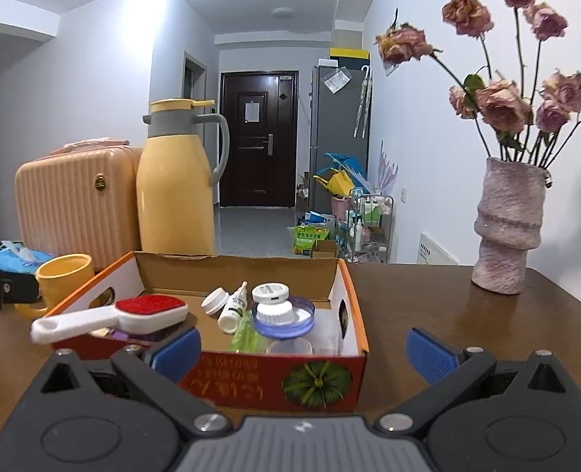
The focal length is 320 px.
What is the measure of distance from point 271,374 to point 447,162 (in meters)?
1.265

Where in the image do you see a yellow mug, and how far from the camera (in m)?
(64, 278), 0.353 m

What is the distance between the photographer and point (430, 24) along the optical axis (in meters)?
1.222

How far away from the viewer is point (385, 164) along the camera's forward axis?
2.241m

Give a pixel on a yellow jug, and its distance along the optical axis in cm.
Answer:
(174, 186), 49.0 cm

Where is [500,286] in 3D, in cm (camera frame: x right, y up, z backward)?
(38.0, -8.7, -47.9)

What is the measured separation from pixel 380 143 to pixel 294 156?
7.717 ft

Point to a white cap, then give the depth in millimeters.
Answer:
[215,301], 408 millimeters

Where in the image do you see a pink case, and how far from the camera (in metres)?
(74, 199), 0.484 metres

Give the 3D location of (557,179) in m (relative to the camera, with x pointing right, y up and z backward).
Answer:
(0.607, 0.143, -0.525)

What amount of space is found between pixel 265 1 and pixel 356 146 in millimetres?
2101

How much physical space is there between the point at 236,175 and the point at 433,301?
4.562 metres

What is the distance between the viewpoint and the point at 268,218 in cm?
433.3

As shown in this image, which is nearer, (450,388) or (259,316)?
(450,388)

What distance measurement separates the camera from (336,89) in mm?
2793

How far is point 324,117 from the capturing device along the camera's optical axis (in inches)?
113.62

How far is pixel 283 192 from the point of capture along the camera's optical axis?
480.9cm

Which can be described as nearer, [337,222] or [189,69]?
[337,222]

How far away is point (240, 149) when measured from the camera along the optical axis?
468.9cm

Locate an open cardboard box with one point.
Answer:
(353,314)

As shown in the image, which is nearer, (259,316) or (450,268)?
(259,316)

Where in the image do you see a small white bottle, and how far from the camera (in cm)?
[234, 310], 38.6 cm

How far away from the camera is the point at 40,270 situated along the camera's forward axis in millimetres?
366
